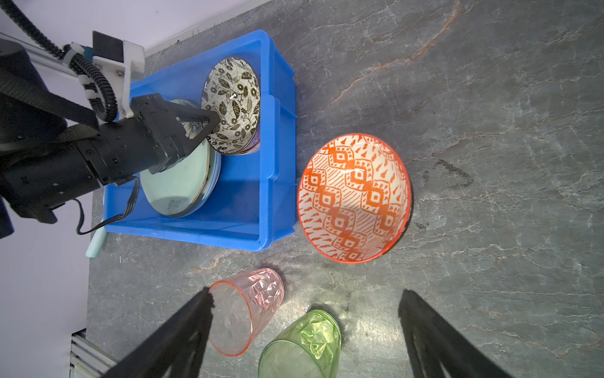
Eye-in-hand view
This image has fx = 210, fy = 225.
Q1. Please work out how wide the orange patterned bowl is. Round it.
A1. ~0.12 meters.

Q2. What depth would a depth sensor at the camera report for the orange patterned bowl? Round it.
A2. ~0.25 meters.

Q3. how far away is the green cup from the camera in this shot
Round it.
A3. ~0.22 meters.

